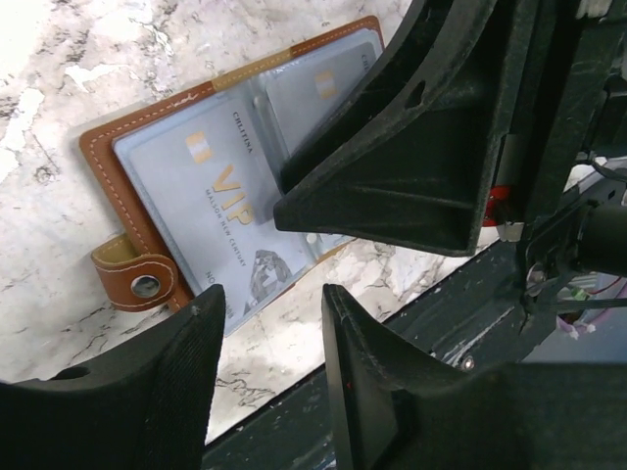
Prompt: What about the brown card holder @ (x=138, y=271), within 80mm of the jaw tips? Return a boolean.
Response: True

